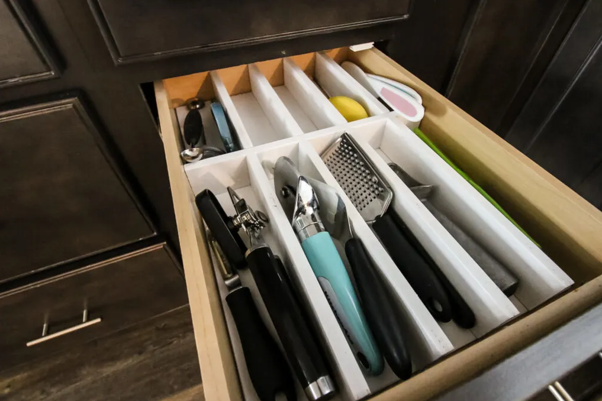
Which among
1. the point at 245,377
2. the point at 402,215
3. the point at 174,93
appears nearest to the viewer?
the point at 245,377

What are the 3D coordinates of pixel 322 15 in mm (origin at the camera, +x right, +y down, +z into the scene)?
(35, -296, 552)

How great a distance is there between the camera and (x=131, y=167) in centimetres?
64

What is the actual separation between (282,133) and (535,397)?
0.48 m

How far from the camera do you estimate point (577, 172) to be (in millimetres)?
903

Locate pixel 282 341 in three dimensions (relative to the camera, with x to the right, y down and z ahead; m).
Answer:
(-0.02, 0.14, 0.35)

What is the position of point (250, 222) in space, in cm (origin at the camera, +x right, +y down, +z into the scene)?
(-7, 3, 45)

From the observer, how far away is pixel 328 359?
361 mm

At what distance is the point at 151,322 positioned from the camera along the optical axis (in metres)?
1.07

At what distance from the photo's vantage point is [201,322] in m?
0.34

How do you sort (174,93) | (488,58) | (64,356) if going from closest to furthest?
(174,93) < (488,58) < (64,356)

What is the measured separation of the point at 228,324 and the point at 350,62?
584 millimetres

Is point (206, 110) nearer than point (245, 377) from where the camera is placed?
No

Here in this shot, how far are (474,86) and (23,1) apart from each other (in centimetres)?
90

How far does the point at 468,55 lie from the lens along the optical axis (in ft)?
2.55

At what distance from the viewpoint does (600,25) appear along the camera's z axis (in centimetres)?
75

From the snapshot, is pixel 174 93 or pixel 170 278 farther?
pixel 170 278

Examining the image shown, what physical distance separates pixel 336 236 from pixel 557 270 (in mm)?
256

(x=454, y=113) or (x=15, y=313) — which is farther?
(x=15, y=313)

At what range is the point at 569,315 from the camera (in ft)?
1.03

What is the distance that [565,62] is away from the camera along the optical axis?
0.83 m

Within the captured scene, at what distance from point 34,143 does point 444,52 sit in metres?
0.80

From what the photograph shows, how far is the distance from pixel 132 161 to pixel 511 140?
1.04 m
